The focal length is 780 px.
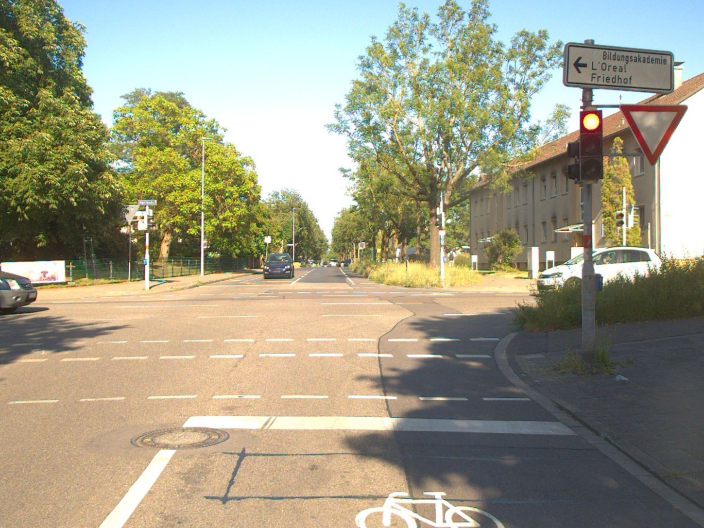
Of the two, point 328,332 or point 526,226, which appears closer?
point 328,332

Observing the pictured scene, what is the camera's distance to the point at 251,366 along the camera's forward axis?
1021 cm

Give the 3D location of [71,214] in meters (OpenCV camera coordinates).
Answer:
(-11.73, -1.99, 32.85)

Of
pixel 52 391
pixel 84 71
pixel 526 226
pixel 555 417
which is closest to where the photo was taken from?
pixel 555 417

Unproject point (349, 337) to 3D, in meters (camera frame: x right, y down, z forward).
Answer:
(-0.04, 1.22, 13.66)

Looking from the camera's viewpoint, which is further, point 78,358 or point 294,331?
point 294,331

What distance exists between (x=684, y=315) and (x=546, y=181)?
3915cm

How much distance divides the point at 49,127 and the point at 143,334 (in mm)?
19161

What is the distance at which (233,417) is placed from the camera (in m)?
7.05

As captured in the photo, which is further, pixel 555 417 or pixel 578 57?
pixel 578 57

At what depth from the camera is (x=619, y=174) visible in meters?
33.3

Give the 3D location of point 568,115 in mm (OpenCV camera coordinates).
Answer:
(10409, -6803, 37521)

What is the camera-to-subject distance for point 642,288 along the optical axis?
14.6m

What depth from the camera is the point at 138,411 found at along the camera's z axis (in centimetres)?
740

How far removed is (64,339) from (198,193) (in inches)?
1498

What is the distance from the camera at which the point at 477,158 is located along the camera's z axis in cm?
3589

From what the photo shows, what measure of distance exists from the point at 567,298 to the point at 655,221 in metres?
25.1

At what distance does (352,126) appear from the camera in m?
38.8

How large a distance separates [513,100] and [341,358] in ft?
84.4

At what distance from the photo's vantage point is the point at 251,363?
34.2ft

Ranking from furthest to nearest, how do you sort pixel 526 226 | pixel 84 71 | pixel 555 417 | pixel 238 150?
pixel 238 150, pixel 526 226, pixel 84 71, pixel 555 417

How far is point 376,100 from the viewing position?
36441 millimetres

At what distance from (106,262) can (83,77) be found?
937 cm
